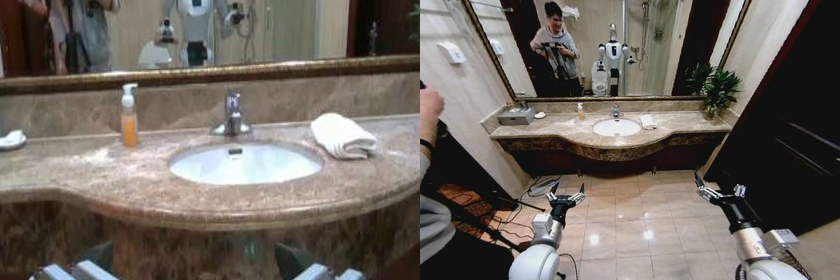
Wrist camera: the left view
Estimate the distance that separates the orange soap bottle seen at <128, 117> and the basin seen at <245, 164>. Answer in millimeters. 325
Estimate the distance that separates the chrome faucet seen at <233, 113> and the towel seen at <342, 137>. Answer in millimeters. 279
How wide does the hand have to open to take the towel seen at <342, 137>, in millimeters? 88
How far into the scene is the basin seen at <245, 164>, counting from the camera, in millimeters? 856
How far back from the lens is the towel seen at <342, 137>, in millimeters? 782
